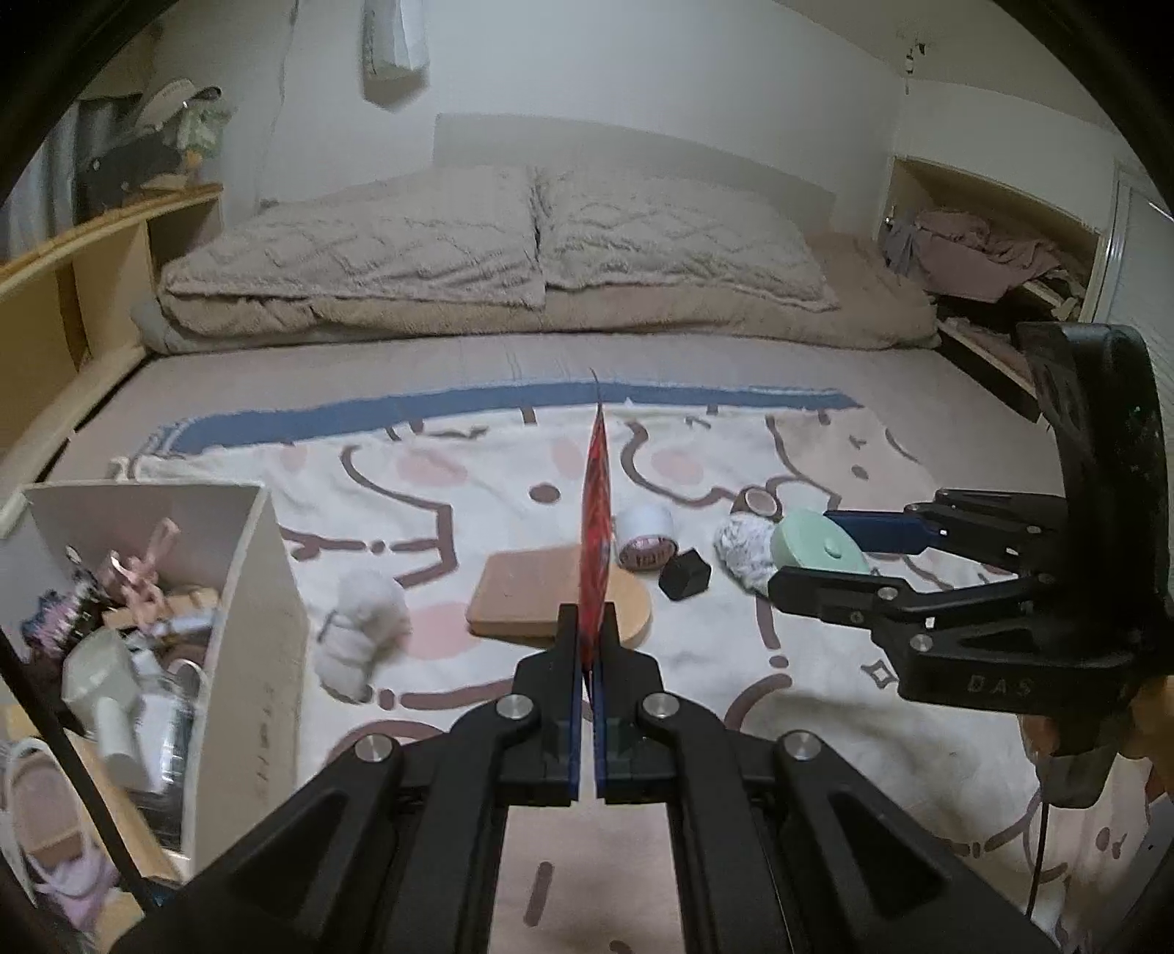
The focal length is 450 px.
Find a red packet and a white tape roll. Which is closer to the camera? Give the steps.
Red packet: at (588, 604), depth ≈ 10.3 cm
White tape roll: at (646, 538), depth ≈ 30.0 cm
Depths: 10.3 < 30.0
Closer: red packet
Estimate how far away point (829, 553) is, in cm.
16.1
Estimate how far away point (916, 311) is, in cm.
91.9
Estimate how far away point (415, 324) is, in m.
0.636
